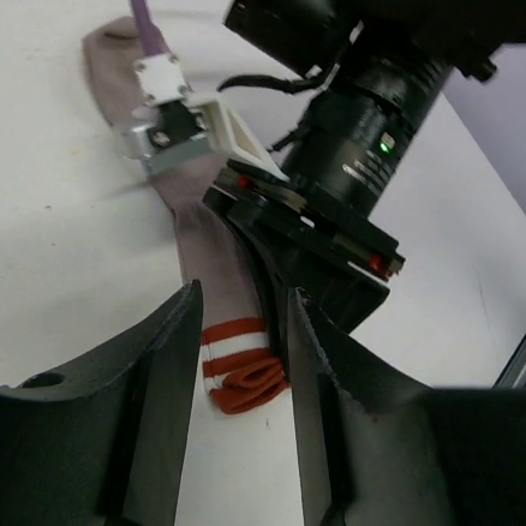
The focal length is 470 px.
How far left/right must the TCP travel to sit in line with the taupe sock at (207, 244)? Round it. Around 0.03 m to the left.
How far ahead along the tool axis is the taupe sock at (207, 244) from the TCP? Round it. Roughly 0.12 m ahead of the tips.
